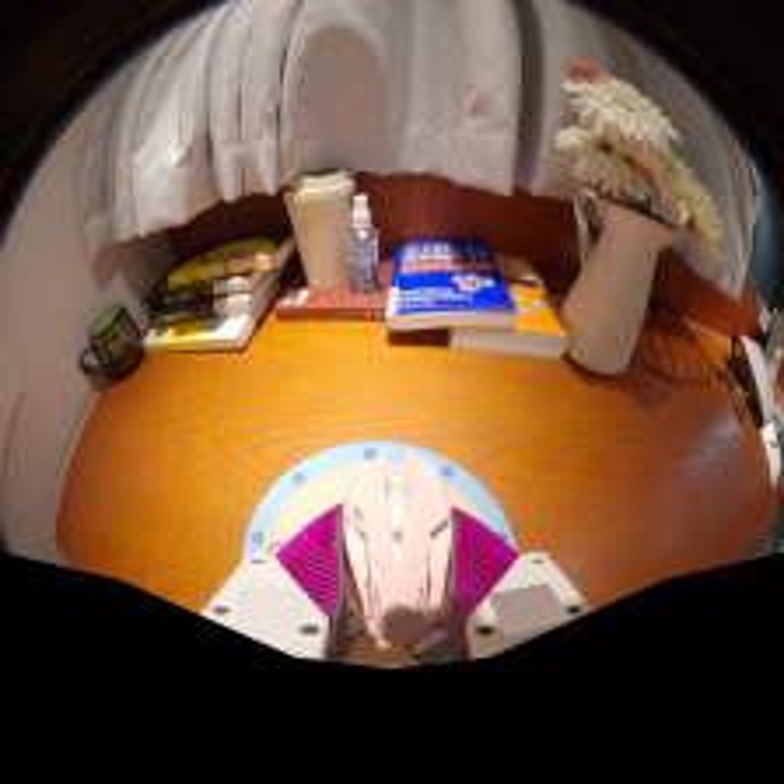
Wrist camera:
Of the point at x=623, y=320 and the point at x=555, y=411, the point at x=623, y=320 is higher.
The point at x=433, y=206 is 0.113 m above the table.
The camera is 0.245 m above the table.
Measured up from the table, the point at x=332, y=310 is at 0.017 m.
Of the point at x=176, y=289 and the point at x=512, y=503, the point at x=176, y=289 is higher.
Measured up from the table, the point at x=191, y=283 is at 0.075 m.
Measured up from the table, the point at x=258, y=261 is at 0.091 m.
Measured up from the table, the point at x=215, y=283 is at 0.075 m.
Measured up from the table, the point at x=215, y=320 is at 0.029 m.
